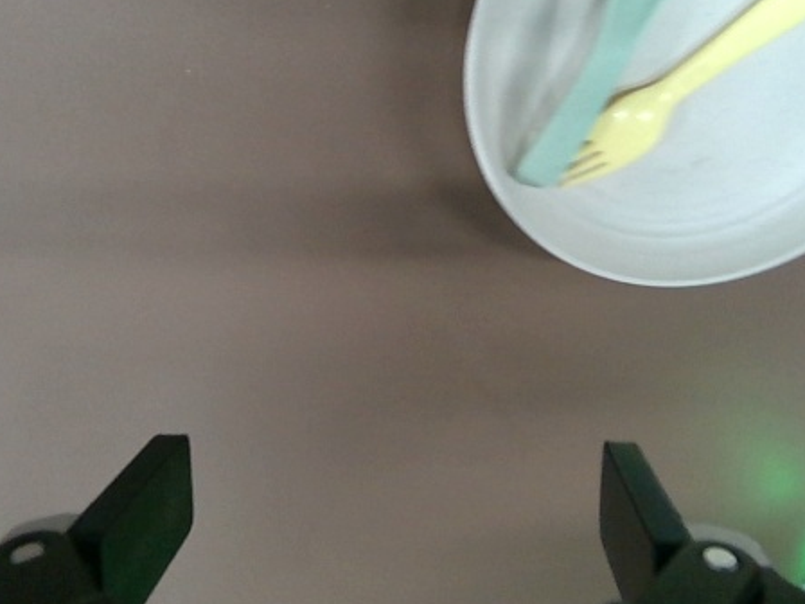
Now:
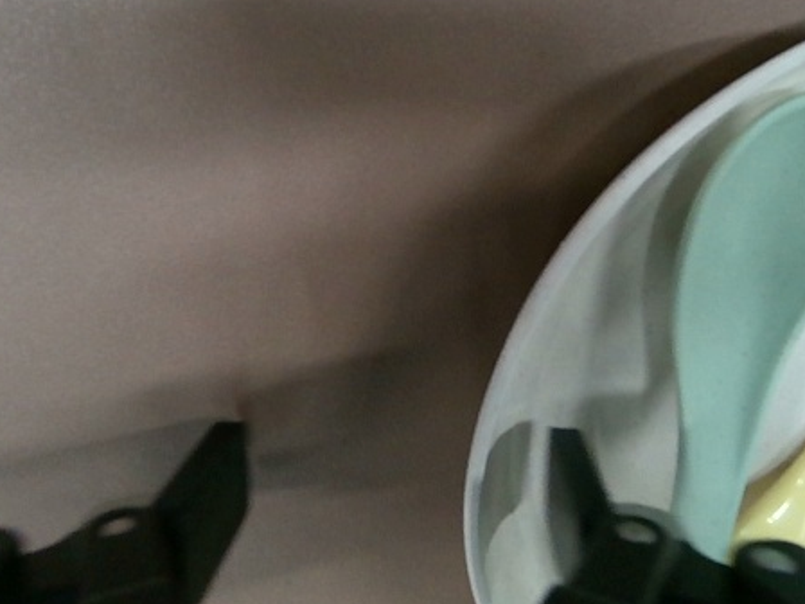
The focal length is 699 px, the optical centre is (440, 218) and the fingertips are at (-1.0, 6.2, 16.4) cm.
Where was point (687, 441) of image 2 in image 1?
[605, 20]
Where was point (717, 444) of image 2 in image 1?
[623, 25]
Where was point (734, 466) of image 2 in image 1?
[626, 42]
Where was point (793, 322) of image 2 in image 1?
out of view
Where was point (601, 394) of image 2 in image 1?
out of view
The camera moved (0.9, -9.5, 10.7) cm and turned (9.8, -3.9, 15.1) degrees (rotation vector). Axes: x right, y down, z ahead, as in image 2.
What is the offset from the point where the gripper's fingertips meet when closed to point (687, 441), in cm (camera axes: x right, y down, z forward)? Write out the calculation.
Match in image 1: (605, 20)
Lens distortion: small
Without the rotation = (605, 20) rotated by (-9.8, 3.9, -15.1) degrees = (607, 100)
Disparity in y = 100 − 441 = -341 px
Pixels from centre = 100 − 218 = -118 px
Depth = (focal length × move down − pixels from centre × move ahead) ÷ disparity = (699 × (-9.5) − (-118) × 10.7) ÷ (-341) = (-6640.5 − (-1262.6)) ÷ (-341) = -5377.9 ÷ (-341) = 15.8 cm
Right of the camera = (x − centre x) × depth ÷ focal length = (687 − 440) × 15.8 ÷ 699 = 5.6 cm
Down from the camera = (y − centre y) × depth ÷ focal length = (441 − 218) × 15.8 ÷ 699 = 5.0 cm
Offset = (right, down, depth) − fingertips = (5.6, 5.0, 15.8) − (-1.0, 6.2, 16.4) = (6.6, -1.2, -0.6) cm
Is that point where the fingertips would close? no
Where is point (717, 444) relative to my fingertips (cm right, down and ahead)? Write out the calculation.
Match in image 1: (623, 25)
Lens distortion: small
Without the rotation = (623, 25) rotated by (-9.8, 3.9, -15.1) degrees = (626, 100)
Disparity in y = 100 − 444 = -344 px
Pixels from centre = 100 − 218 = -118 px
Depth = (focal length × move down − pixels from centre × move ahead) ÷ disparity = (699 × (-9.5) − (-118) × 10.7) ÷ (-344) = (-6640.5 − (-1262.6)) ÷ (-344) = -5377.9 ÷ (-344) = 15.6 cm
Right of the camera = (x − centre x) × depth ÷ focal length = (717 − 440) × 15.6 ÷ 699 = 6.2 cm
Down from the camera = (y − centre y) × depth ÷ focal length = (444 − 218) × 15.6 ÷ 699 = 5.0 cm
Offset = (right, down, depth) − fingertips = (6.2, 5.0, 15.6) − (-1.0, 6.2, 16.4) = (7.2, -1.2, -0.8) cm
Is that point where the fingertips would close? no
